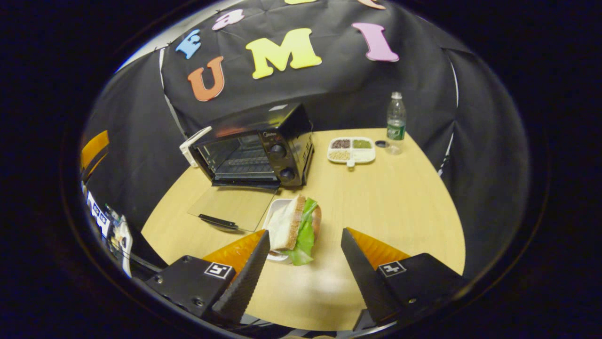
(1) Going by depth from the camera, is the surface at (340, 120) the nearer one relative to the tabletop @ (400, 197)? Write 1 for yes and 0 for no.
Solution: 0
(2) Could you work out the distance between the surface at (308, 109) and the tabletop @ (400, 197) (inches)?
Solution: 22.7
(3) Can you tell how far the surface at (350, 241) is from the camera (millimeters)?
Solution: 120
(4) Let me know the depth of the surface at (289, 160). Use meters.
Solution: 0.341
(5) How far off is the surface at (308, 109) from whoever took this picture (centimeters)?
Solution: 65.9
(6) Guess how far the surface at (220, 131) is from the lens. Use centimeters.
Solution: 38.4
